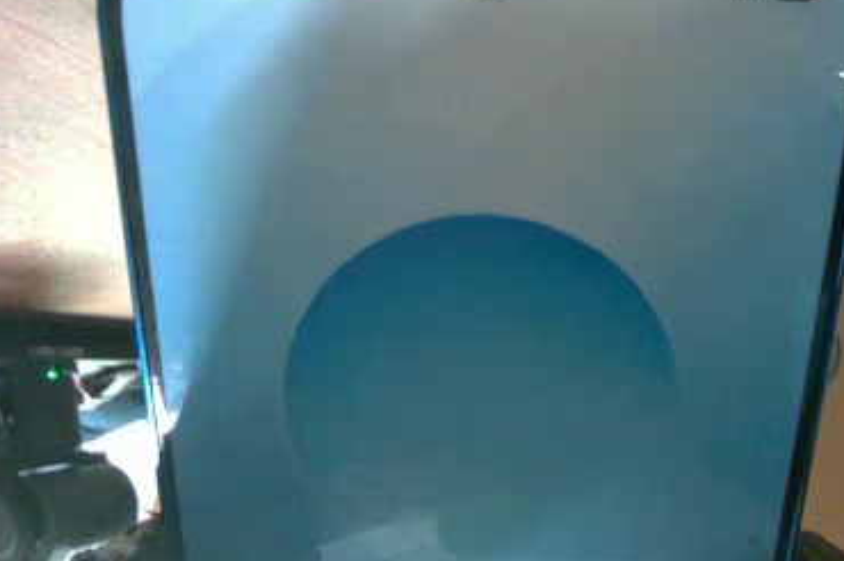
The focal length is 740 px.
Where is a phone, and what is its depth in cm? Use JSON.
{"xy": [489, 131], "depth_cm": 7.3}
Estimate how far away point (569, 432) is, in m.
0.084
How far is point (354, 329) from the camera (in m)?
0.080
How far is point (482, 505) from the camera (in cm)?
8.6
